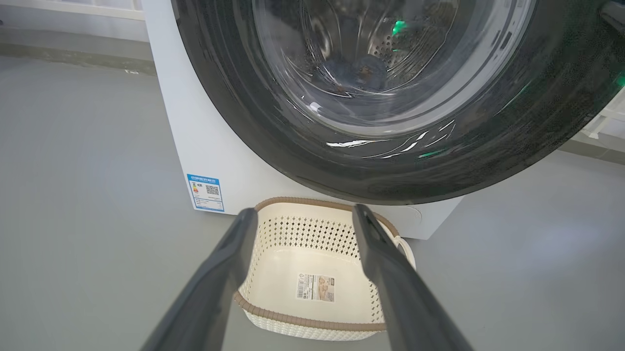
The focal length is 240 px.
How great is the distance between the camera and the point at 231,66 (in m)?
0.314

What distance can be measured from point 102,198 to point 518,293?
1.010 m

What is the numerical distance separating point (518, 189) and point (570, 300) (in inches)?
17.46

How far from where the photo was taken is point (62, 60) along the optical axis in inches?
36.11

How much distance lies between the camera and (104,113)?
0.760 m

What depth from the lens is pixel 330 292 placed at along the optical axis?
473 millimetres

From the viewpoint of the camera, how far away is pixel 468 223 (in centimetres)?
69.3

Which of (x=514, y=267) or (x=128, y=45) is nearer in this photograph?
(x=514, y=267)

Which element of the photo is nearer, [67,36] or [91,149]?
[91,149]

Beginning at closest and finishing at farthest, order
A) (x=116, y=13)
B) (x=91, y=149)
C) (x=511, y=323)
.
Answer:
(x=511, y=323), (x=91, y=149), (x=116, y=13)

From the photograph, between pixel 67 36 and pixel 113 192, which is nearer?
pixel 113 192

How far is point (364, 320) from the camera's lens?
0.438m

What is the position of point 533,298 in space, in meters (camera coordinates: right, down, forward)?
(0.520, 0.300, 0.529)

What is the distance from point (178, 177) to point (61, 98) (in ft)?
1.959

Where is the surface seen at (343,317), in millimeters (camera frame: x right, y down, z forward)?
(60, 274, 438)

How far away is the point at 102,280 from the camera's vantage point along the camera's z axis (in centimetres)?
42.6

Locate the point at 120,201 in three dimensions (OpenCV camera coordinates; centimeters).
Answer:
(-46.0, 7.5, 56.0)

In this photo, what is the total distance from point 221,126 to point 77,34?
1.176 meters

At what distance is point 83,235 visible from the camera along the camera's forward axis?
0.481 meters

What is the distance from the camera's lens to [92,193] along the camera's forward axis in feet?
1.823

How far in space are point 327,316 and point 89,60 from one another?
4.101 ft

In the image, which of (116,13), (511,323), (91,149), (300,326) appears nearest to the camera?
(300,326)

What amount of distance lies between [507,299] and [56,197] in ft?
3.483
